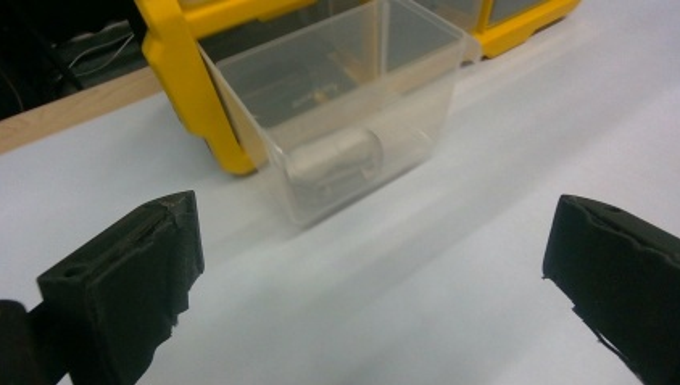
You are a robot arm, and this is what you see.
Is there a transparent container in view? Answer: Yes, there is.
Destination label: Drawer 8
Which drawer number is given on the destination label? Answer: The destination label gives drawer number 8.
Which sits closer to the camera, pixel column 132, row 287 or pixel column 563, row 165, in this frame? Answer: pixel column 132, row 287
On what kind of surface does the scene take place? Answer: The scene takes place on a smooth, white tabletop.
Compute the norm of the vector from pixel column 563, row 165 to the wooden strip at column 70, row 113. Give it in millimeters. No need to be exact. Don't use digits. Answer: four hundred sixty-four millimetres
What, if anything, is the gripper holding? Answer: The gripper is not holding anything.
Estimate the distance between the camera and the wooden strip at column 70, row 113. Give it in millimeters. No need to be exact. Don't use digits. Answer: three hundred sixty-four millimetres
